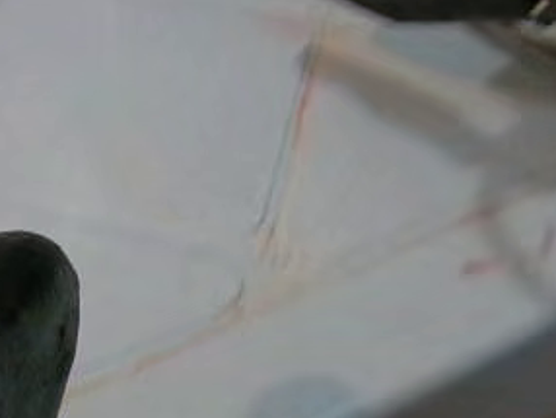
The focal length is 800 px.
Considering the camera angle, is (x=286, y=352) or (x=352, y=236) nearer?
(x=286, y=352)

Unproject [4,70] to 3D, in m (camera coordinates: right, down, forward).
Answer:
(-0.080, -0.041, 0.234)

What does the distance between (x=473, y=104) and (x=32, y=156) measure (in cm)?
11.6

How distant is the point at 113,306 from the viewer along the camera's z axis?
16.1 cm

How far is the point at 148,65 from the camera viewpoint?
0.768 feet

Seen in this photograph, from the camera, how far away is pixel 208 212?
0.183 m

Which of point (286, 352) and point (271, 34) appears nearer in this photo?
point (286, 352)

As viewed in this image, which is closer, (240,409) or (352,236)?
(240,409)

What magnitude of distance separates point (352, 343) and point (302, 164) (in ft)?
0.190

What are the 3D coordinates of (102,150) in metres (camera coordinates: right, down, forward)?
(-0.045, -0.015, 0.202)

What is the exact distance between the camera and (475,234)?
0.175 m

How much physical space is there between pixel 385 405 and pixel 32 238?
7.5 centimetres

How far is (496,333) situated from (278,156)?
72mm

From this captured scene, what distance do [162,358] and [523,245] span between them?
0.081 m

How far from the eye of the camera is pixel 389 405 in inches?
5.63

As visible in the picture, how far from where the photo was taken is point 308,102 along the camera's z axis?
0.709ft

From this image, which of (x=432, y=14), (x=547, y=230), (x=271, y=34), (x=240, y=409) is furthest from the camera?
(x=271, y=34)

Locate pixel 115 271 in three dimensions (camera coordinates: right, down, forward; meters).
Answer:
(-0.034, 0.013, 0.169)

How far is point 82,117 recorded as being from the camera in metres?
0.214

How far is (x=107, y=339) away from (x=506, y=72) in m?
0.136

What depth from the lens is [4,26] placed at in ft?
0.838

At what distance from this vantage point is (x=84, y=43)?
245mm

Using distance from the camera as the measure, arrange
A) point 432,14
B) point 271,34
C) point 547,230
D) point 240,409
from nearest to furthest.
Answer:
point 240,409 → point 547,230 → point 432,14 → point 271,34
